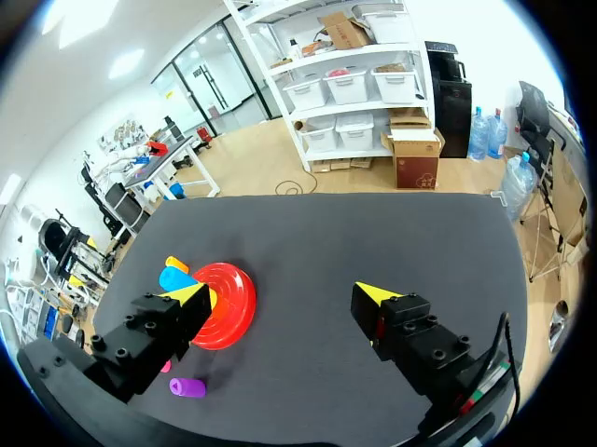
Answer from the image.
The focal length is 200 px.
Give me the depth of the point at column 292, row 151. approximately 2.22 meters
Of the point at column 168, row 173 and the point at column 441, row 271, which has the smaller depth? the point at column 441, row 271
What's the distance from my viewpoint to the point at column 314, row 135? approximately 1.59 meters
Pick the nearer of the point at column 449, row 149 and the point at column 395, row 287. the point at column 395, row 287
